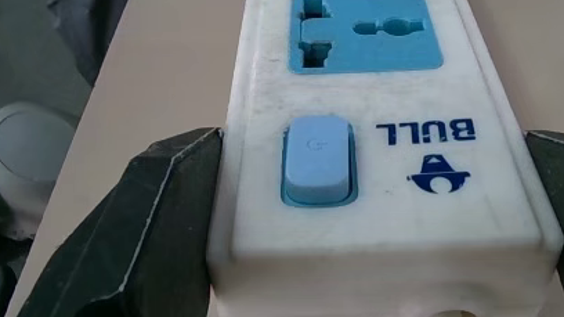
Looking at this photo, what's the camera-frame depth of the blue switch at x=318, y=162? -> About 0.090 metres.
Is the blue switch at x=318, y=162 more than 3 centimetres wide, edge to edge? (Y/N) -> N.
